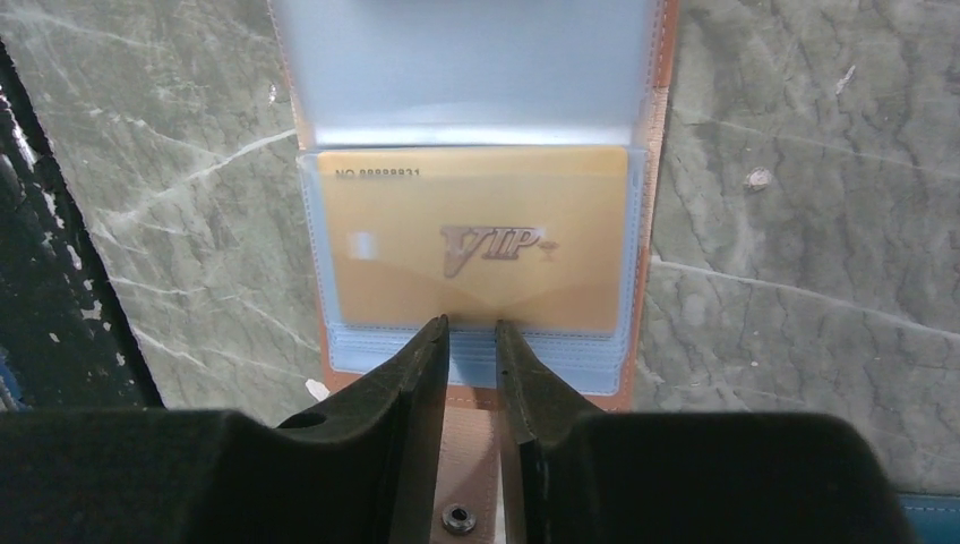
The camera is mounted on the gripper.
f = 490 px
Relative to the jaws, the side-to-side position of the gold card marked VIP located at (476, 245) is 0.2 cm right.
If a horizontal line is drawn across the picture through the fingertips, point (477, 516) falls below it.
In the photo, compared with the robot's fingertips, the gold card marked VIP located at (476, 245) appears higher.
